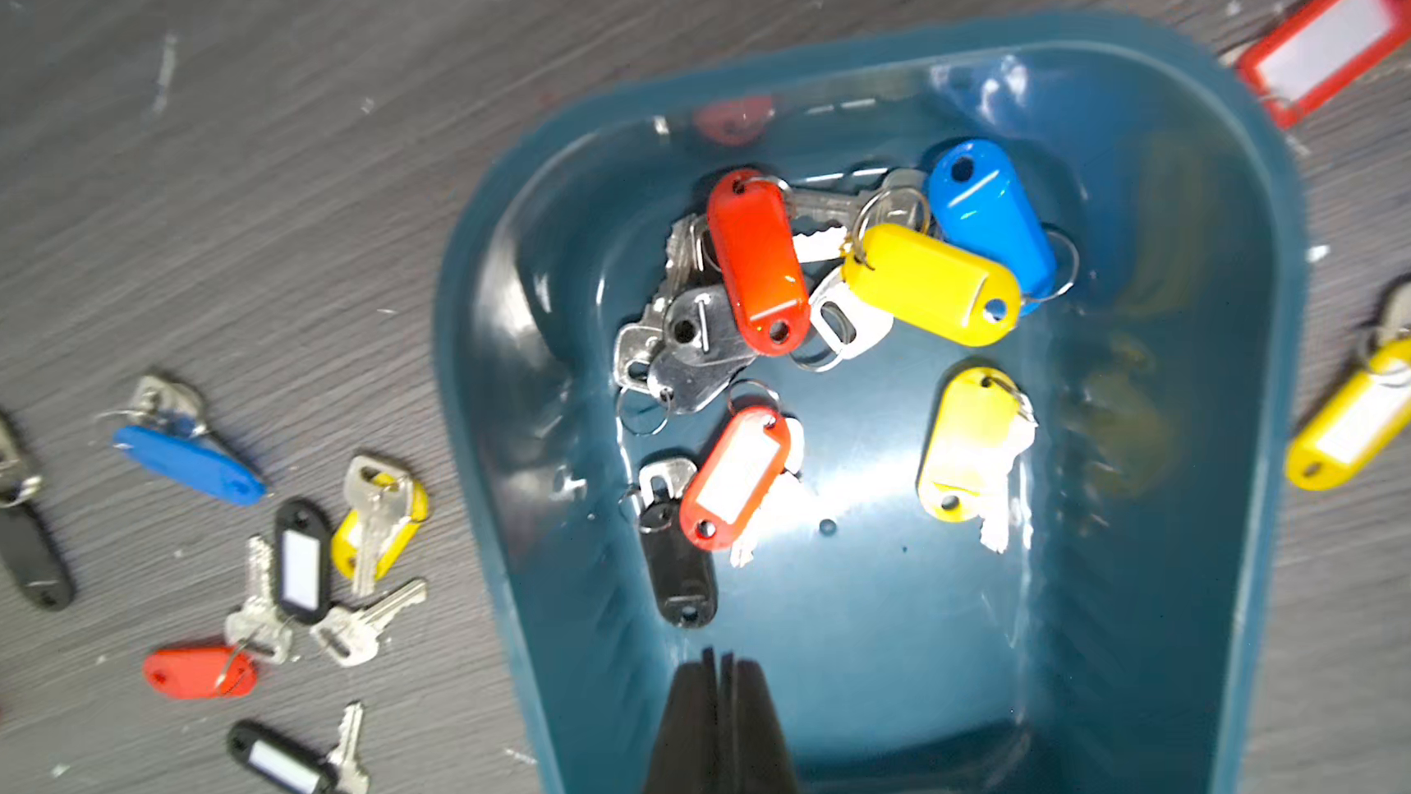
[request] After rotating this photo by 360 degrees, is the small yellow tag at (1330, 446) to the left or right of the red-tagged key at (750, 220)?
[reply] right
[request] If this photo were mirrored left to right, would the small yellow tag at (1330, 446) end up on the left half?
[reply] yes
